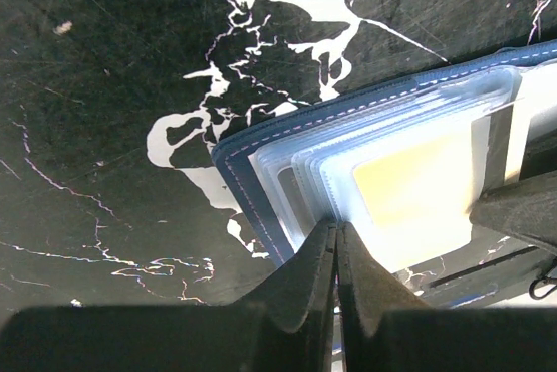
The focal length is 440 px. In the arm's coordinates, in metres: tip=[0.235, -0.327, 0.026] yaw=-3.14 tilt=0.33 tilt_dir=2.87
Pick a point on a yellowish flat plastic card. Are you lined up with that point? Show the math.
Yellowish flat plastic card: pixel (414, 187)
Spot straight below the gripper: (323, 199)
Error right in the image ~ 0.027 m
Error up in the image ~ 0.015 m
Image right, in the arm's axes = (cos(yaw), sin(yaw)) = (cos(-3.14), sin(-3.14)) = (-1.000, -0.002)
Image up, in the arm's axes = (-sin(yaw), cos(yaw)) = (0.002, -1.000)
Move = error right * image right + error up * image up = 0.027 * (-1.000, -0.002) + 0.015 * (0.002, -1.000) = (-0.027, -0.015) m
New position = tip + move = (0.235, -0.327) + (-0.027, -0.015) = (0.208, -0.342) m
Distance to move = sqrt((-0.027)**2 + (-0.015)**2) = 0.031 m
Lined up (within 0.02 m)? 0.031 >= 0.02, so no
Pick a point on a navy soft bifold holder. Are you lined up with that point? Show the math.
Navy soft bifold holder: pixel (243, 181)
Spot straight below the gripper: (323, 199)
Error right in the image ~ -0.025 m
Error up in the image ~ 0.029 m
Image right, in the arm's axes = (cos(yaw), sin(yaw)) = (cos(-3.14), sin(-3.14)) = (-1.000, -0.002)
Image up, in the arm's axes = (-sin(yaw), cos(yaw)) = (0.002, -1.000)
Move = error right * image right + error up * image up = -0.025 * (-1.000, -0.002) + 0.029 * (0.002, -1.000) = (0.025, -0.029) m
New position = tip + move = (0.235, -0.327) + (0.025, -0.029) = (0.260, -0.356) m
Distance to move = sqrt(0.025**2 + (-0.029)**2) = 0.038 m
Lined up (within 0.02 m)? 0.038 >= 0.02, so no
